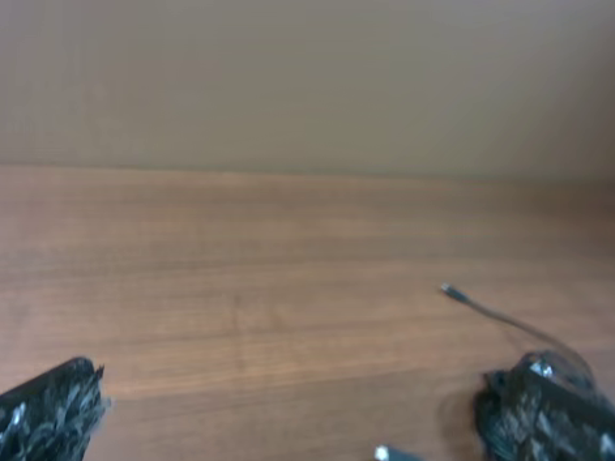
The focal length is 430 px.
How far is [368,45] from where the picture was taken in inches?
23.06

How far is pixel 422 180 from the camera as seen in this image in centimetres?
70.1

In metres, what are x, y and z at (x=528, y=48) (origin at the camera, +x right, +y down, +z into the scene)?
(0.340, -0.280, 0.650)

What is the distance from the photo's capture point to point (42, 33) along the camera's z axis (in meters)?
0.48

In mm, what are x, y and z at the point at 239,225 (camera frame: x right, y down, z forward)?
(-79, -6, 493)

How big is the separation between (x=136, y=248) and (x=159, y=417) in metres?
0.20

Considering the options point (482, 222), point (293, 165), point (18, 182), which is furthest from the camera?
point (293, 165)

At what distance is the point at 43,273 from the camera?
371mm

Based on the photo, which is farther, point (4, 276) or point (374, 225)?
point (374, 225)

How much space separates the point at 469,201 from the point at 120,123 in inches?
20.37

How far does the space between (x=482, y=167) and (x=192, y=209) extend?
516mm

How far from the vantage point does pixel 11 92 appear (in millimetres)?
506

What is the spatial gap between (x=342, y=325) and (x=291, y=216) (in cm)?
19.6

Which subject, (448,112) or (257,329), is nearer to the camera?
(257,329)

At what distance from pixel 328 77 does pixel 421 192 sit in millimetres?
224

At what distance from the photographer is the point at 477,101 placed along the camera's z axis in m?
0.68

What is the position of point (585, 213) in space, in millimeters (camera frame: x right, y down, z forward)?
(453, -28, 687)

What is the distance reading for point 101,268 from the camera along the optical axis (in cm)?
38.8

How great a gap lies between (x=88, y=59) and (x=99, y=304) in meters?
0.33

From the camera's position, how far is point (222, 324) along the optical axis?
1.145 feet

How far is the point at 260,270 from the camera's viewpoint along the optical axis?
1.384 ft

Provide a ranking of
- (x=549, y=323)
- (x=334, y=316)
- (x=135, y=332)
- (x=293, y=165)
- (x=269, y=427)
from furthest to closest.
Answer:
(x=293, y=165) > (x=549, y=323) > (x=334, y=316) > (x=135, y=332) > (x=269, y=427)

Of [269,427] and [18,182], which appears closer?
[269,427]
